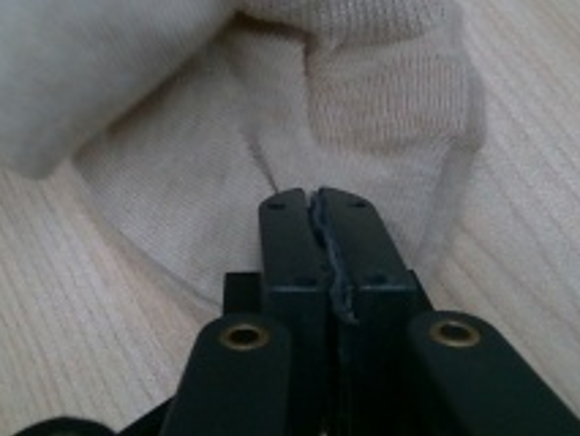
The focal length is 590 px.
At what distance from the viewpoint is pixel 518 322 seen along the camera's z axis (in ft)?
0.36

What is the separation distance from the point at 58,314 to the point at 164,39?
0.06 metres

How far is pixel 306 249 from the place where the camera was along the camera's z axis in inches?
2.86

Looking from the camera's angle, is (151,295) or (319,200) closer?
(319,200)

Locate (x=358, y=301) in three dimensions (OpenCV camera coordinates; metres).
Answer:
(0.007, 0.009, 0.063)

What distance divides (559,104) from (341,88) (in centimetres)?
4.8

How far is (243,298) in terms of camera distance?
0.08 metres

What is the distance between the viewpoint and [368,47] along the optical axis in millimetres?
102

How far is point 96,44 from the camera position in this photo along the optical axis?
0.300 ft

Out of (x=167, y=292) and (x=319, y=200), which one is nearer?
(x=319, y=200)

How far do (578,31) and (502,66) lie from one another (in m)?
0.02

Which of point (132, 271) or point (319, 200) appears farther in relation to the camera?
point (132, 271)

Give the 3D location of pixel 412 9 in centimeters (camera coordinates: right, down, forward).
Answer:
(2.1, -3.5, 10.0)

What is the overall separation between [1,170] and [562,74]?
0.12 m

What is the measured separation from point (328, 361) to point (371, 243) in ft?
0.05

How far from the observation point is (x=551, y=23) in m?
0.12

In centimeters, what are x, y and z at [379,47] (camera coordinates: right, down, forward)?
(1.5, -2.9, 10.2)

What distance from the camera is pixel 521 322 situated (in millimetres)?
110

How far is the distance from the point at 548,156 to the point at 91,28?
8.8 centimetres

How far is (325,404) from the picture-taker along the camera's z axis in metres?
0.07

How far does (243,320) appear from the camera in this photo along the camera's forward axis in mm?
60
